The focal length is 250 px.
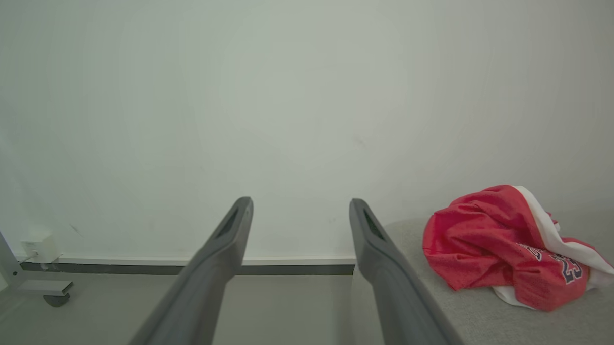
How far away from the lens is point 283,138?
636 mm

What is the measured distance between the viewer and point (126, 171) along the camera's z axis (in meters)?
0.679

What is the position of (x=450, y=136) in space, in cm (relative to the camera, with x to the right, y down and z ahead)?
(35.8, -9.0, 61.9)

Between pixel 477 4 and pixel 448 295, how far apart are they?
588 millimetres

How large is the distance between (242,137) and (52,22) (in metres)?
0.520

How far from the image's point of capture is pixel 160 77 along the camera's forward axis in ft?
1.959

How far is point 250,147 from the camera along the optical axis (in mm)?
647

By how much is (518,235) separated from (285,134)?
0.499m

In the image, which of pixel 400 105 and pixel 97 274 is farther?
pixel 97 274

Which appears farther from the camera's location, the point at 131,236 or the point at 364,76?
the point at 131,236

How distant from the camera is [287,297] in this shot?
2.302ft

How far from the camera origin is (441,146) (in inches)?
24.74

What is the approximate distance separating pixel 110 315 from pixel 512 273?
0.931 meters

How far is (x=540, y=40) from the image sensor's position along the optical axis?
53.5 centimetres

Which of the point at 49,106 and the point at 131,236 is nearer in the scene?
the point at 49,106

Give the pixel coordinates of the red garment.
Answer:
(506, 246)

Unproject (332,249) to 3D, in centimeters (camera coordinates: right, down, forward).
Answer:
(7.7, 23.9, 74.5)

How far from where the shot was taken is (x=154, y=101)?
616 mm
